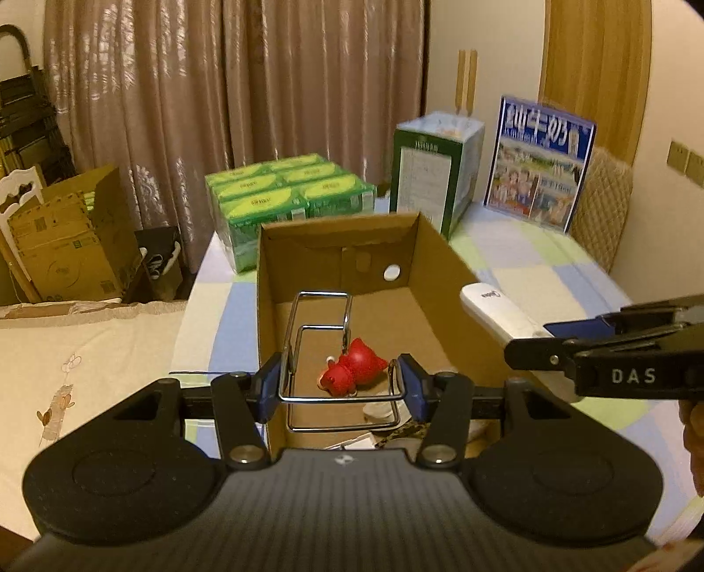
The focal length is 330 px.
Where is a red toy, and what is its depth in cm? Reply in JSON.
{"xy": [355, 368], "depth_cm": 33.6}
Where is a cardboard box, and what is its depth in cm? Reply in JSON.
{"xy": [414, 314], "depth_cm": 44.9}
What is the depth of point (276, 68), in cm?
117.3
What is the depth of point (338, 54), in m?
1.172
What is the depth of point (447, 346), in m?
0.389
